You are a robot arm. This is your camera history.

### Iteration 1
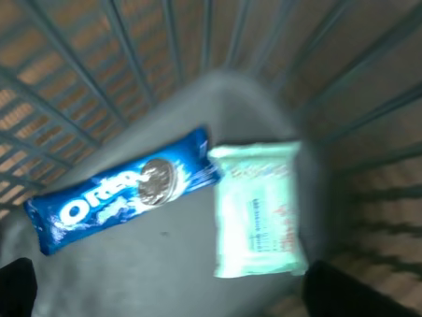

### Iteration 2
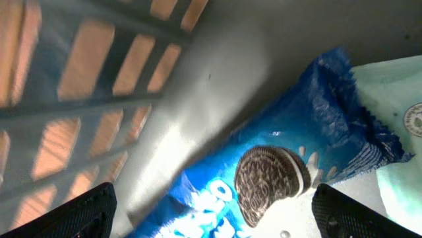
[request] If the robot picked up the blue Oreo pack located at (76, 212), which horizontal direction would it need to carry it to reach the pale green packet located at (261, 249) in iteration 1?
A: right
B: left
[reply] A: right
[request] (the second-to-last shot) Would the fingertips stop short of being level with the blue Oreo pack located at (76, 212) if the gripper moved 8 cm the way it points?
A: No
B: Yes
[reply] B: Yes
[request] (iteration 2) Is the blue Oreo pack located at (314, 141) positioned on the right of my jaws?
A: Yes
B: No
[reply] A: Yes
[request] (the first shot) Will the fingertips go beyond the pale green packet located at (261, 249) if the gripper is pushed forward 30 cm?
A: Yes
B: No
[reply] A: Yes
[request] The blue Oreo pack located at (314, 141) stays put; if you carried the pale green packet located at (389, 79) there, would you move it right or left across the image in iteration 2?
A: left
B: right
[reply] A: left
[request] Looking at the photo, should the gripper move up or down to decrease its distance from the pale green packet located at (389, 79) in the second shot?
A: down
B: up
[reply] B: up
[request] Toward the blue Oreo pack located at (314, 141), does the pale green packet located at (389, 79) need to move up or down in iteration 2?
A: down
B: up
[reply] A: down
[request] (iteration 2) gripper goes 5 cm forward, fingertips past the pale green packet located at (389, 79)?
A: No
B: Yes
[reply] B: Yes
